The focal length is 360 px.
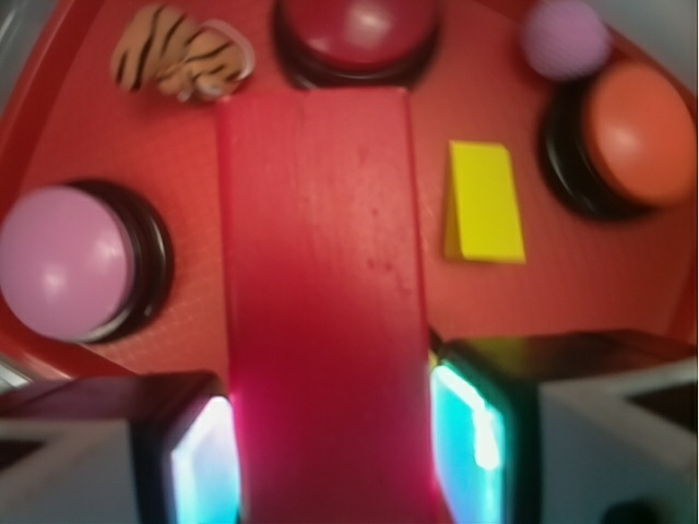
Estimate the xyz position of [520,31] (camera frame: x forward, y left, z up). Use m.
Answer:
(0.184, -0.103, 0.129)

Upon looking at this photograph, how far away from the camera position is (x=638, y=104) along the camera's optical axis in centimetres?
14.7

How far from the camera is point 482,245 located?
0.16m

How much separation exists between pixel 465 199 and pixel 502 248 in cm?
2.9

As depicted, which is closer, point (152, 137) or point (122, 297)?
point (122, 297)

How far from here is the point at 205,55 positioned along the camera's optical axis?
6.13 inches

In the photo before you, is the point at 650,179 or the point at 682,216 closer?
the point at 650,179

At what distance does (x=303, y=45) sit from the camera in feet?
0.52

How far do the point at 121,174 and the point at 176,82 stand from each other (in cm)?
6.2

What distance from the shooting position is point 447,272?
0.19 metres

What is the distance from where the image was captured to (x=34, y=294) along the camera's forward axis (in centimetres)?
15.4

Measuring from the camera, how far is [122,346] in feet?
0.63

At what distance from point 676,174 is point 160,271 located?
9.85 inches

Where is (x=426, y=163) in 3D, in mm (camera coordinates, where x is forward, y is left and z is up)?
(187, -49, 54)

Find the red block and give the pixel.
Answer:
(322, 284)

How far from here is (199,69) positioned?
0.16 meters

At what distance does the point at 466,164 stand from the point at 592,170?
57mm
